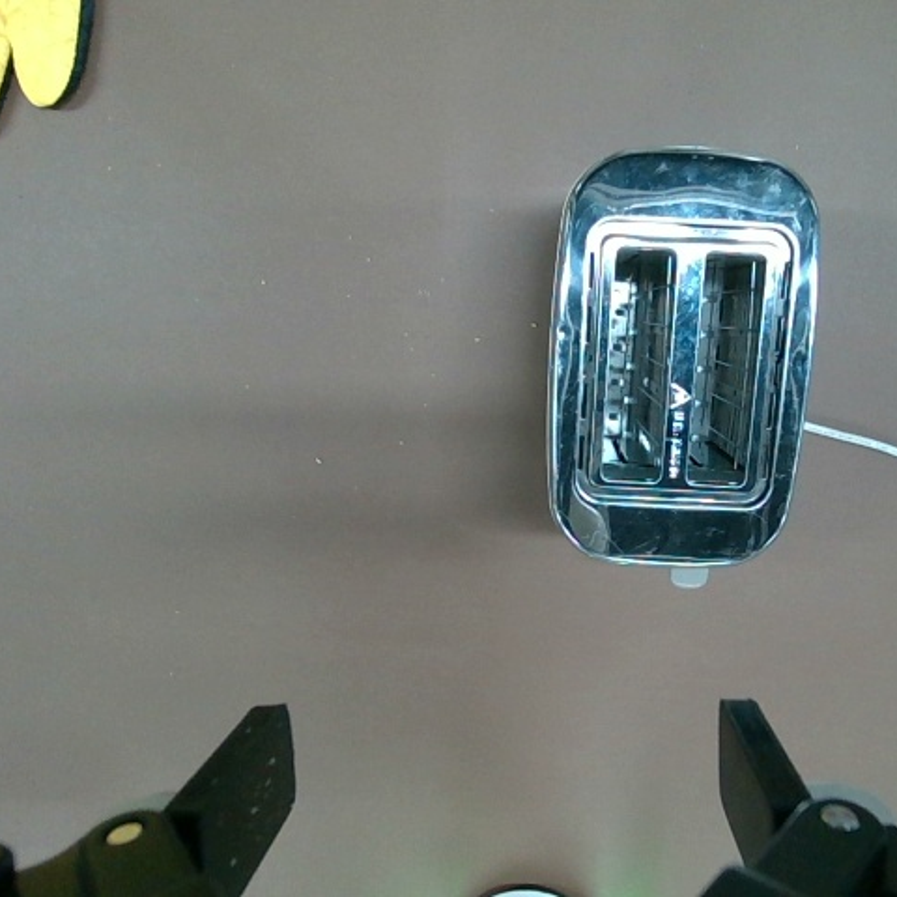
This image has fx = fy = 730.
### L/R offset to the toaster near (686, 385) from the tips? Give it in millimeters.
right: 91

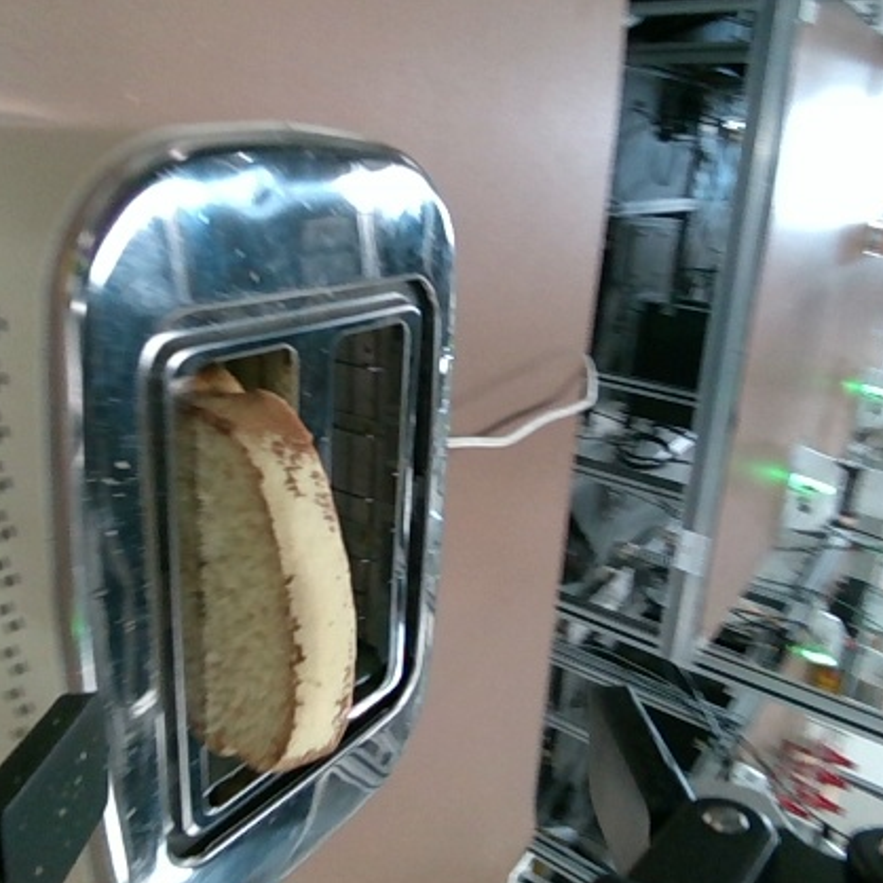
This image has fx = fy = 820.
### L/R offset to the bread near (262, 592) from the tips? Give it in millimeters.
left: 25

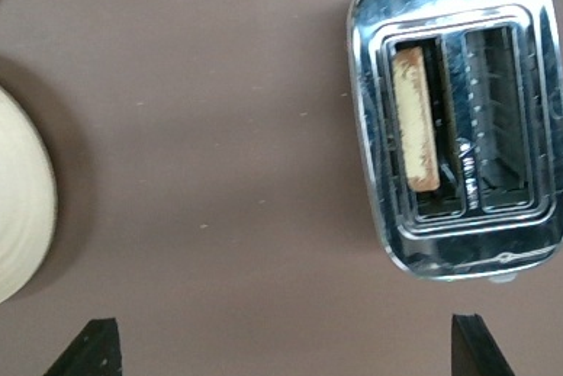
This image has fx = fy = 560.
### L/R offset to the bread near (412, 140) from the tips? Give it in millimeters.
right: 81

